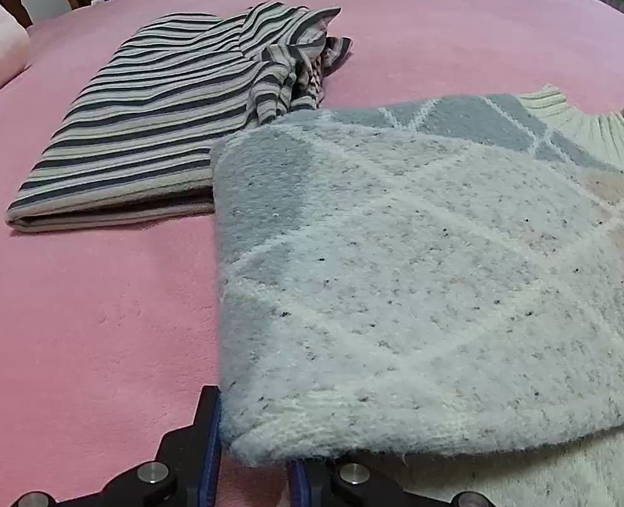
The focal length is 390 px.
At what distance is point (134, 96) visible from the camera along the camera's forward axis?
0.840 ft

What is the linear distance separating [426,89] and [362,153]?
0.18 meters

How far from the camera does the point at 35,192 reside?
0.687 feet

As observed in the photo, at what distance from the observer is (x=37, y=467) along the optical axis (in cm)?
11.3

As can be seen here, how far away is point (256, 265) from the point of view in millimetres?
121

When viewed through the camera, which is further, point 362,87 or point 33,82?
point 33,82

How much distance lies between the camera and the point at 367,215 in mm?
137

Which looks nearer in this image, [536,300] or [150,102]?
[536,300]

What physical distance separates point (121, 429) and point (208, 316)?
0.196 ft

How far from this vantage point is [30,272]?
189 mm

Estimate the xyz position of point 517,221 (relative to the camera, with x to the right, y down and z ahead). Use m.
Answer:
(0.085, -0.015, 0.145)

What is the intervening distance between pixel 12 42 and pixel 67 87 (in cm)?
44.1

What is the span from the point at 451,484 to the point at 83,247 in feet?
0.71

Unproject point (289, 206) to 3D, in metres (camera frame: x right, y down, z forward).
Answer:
(-0.008, -0.016, 0.137)

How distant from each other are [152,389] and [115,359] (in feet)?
0.08

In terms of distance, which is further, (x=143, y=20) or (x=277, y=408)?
(x=143, y=20)

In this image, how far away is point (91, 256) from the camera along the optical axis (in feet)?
0.63

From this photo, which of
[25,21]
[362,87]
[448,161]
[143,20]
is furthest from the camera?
[25,21]

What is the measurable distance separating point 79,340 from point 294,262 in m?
0.11

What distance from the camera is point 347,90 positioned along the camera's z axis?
296 mm

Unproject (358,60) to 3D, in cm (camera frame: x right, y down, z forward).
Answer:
(5.0, -18.4, 34.0)

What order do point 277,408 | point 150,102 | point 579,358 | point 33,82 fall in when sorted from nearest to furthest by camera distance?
point 277,408, point 579,358, point 150,102, point 33,82

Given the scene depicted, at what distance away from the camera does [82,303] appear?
169 millimetres
